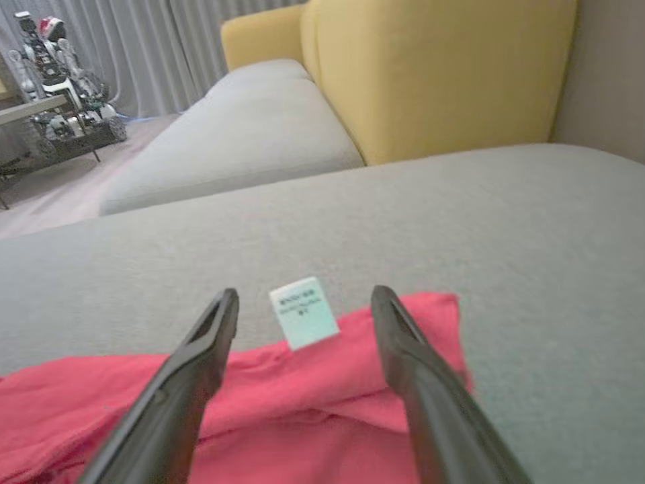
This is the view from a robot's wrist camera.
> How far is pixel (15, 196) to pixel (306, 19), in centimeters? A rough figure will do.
202 centimetres.
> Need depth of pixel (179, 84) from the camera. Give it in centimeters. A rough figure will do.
341 centimetres.
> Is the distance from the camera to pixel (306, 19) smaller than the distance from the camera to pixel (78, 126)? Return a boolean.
True
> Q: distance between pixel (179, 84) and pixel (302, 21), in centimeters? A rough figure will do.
183 centimetres.
